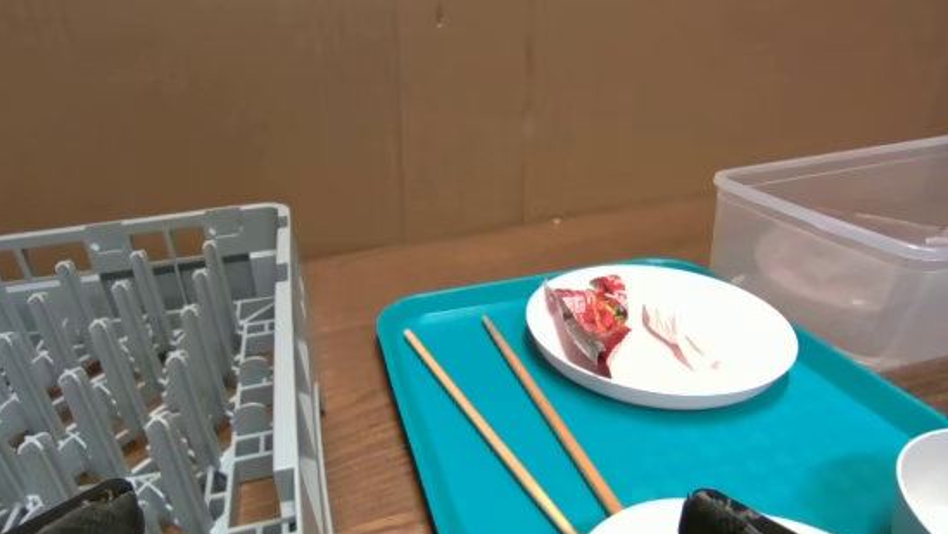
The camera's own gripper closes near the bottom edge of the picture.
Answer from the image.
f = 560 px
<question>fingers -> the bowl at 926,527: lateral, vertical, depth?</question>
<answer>8.0 in to the right, 4.0 in down, 3.5 in forward</answer>
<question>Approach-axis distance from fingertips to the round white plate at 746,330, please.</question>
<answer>11.5 in</answer>
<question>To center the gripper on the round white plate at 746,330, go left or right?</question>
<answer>right</answer>
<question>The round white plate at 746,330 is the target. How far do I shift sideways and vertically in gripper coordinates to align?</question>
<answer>9.7 in to the right, 4.7 in down</answer>
